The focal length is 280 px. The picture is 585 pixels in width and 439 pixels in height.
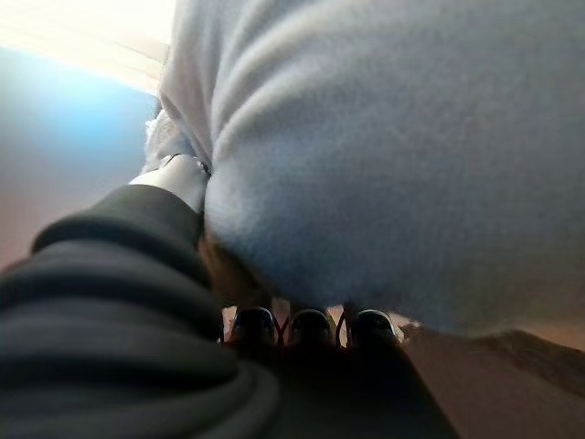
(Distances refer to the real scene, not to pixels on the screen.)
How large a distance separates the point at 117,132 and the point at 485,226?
2.389 ft

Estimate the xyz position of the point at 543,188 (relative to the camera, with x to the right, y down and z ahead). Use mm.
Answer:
(47, -2, 50)

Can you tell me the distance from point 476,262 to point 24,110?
30.49 inches

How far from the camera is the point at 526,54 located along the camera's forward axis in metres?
0.048

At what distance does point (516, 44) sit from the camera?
4.8cm

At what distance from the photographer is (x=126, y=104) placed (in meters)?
0.654

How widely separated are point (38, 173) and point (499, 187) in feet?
2.493

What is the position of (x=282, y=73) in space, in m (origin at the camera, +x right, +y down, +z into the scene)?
(0.003, -0.029, 0.063)

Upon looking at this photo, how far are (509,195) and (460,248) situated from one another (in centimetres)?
1.3

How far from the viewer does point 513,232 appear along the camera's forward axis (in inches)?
2.10

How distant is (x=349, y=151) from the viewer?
6.0 centimetres

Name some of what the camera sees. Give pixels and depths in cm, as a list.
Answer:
- cushion (393, 155): 5.8 cm

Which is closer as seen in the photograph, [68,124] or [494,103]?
[494,103]

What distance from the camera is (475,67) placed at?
5.1 cm

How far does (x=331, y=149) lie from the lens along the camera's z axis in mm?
62

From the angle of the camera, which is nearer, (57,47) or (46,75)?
(46,75)

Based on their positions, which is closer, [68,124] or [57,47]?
[68,124]

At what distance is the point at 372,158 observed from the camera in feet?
0.194
